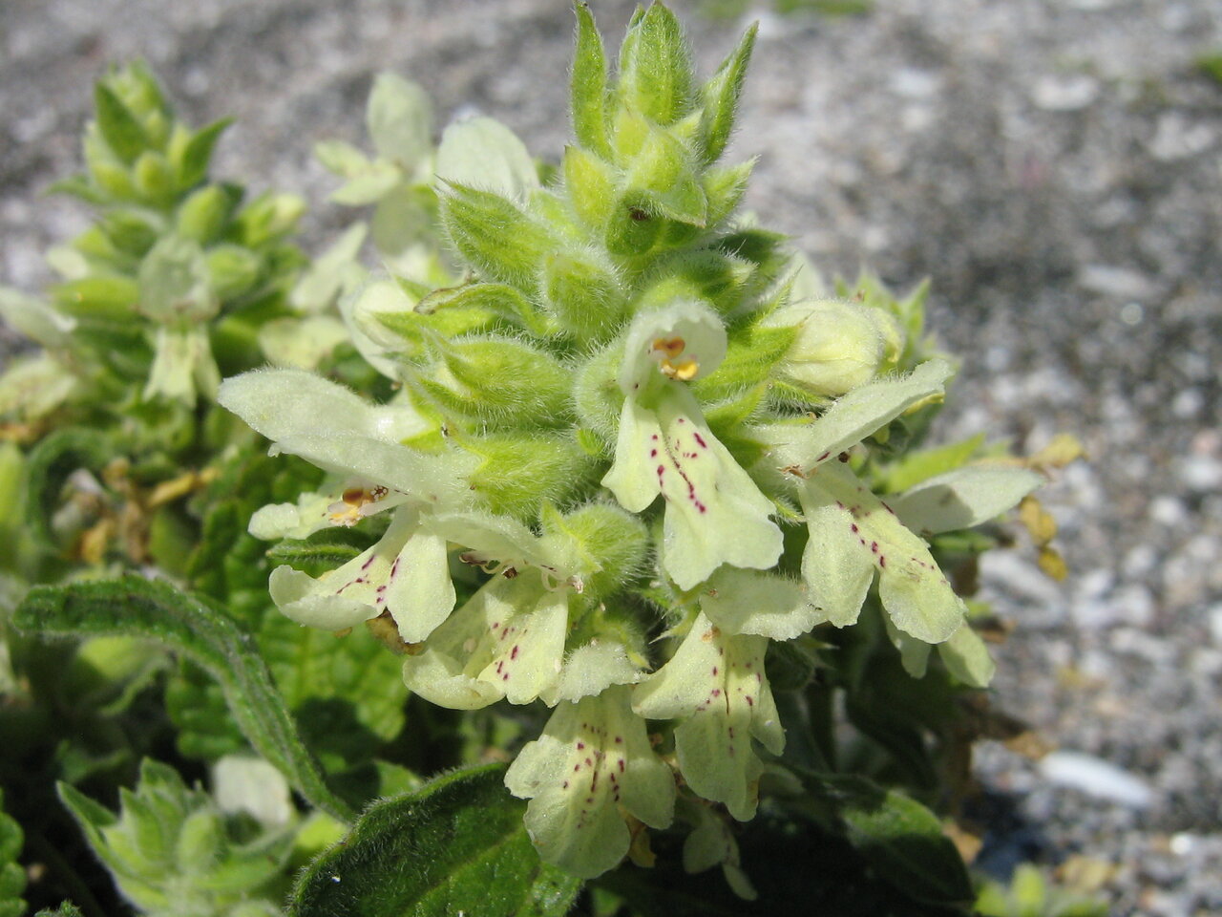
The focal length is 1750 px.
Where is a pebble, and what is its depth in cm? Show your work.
Pixel: (1095, 778)
Endpoints: (1040, 759), (1152, 799)
Apparent size = sqrt((1152 - 1040)^2 + (799 - 759)^2) = 119 px
Real size ≈ 1.3 cm
Depth = focal length * real size / apparent size = 1750 * 1.3 / 119 = 19.1 cm
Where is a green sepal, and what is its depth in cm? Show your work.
Pixel: (724, 98)
Endpoints: (703, 160), (751, 23)
Apparent size = sqrt((751 - 703)^2 + (160 - 23)^2) = 145 px
Real size ≈ 1.0 cm
Depth = focal length * real size / apparent size = 1750 * 1.0 / 145 = 12.1 cm
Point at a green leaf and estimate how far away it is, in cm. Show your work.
Pixel: (201, 647)
Endpoints: (35, 586), (351, 813)
Apparent size = sqrt((351 - 35)^2 + (813 - 586)^2) = 389 px
Real size ≈ 2.8 cm
Depth = focal length * real size / apparent size = 1750 * 2.8 / 389 = 12.6 cm
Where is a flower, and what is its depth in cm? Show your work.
Pixel: (685, 450)
Endpoints: (649, 313), (715, 567)
Apparent size = sqrt((715 - 649)^2 + (567 - 313)^2) = 262 px
Real size ≈ 1.7 cm
Depth = focal length * real size / apparent size = 1750 * 1.7 / 262 = 11.4 cm
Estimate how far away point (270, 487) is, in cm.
14.6
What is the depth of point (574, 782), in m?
0.12
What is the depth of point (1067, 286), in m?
0.25
